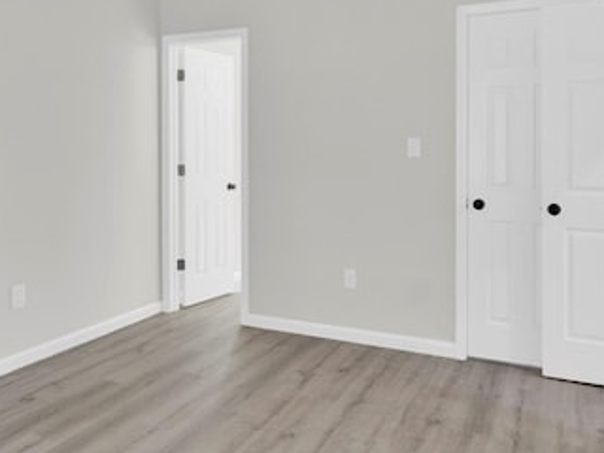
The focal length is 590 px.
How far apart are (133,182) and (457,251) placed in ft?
7.53

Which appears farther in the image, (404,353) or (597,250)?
(404,353)

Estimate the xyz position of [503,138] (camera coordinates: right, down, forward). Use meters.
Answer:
(1.17, -0.52, 3.44)

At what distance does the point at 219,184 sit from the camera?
16.4 ft

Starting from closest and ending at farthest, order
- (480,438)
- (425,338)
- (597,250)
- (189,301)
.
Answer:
(480,438) → (597,250) → (425,338) → (189,301)

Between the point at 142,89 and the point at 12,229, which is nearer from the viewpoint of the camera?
the point at 12,229

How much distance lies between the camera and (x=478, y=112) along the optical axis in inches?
137

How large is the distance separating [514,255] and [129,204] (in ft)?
8.51

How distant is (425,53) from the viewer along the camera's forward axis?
11.6 ft

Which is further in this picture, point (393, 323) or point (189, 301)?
point (189, 301)

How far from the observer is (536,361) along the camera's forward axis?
139 inches

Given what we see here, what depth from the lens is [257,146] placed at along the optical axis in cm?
410

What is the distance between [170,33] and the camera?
14.1 ft

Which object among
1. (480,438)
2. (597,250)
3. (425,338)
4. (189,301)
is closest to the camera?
(480,438)

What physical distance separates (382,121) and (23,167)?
2187 mm

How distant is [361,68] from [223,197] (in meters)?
1.87

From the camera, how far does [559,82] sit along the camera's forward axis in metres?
3.15

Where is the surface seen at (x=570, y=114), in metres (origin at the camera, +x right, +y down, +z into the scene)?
(1.43, -0.61, 3.15)

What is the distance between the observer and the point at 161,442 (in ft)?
8.63

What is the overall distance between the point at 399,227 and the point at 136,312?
78.9 inches

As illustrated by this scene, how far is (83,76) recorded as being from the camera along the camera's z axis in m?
3.69

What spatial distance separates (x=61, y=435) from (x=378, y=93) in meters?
2.57

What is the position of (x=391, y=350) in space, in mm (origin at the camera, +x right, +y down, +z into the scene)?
(559, 762, 3818)
